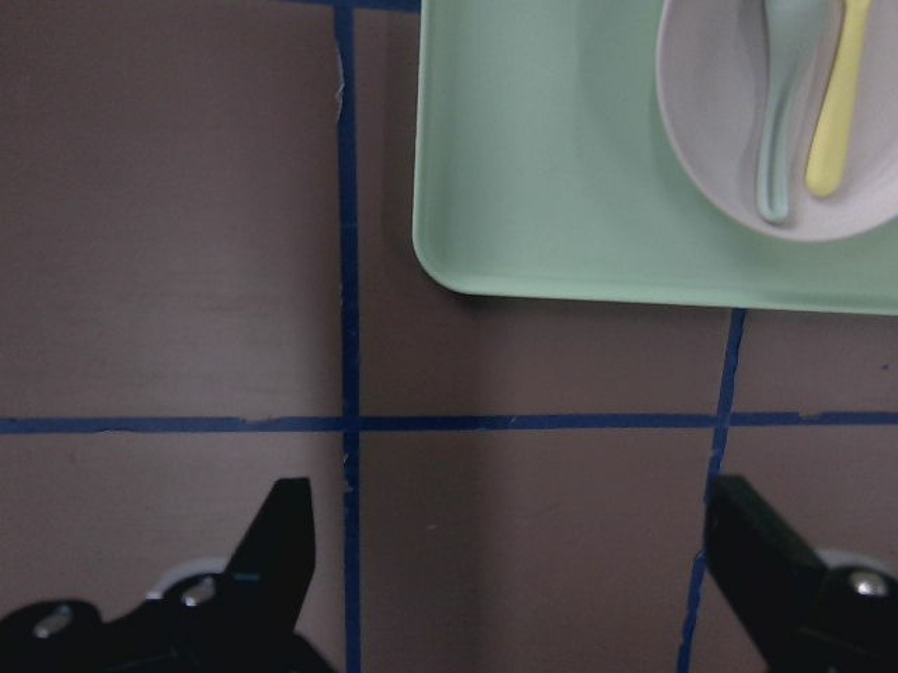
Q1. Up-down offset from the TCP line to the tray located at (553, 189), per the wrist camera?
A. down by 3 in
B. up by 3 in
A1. B

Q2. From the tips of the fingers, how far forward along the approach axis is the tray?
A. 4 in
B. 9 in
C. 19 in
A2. B

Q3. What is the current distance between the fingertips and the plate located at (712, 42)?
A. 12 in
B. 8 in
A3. A

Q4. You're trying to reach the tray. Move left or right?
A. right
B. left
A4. A

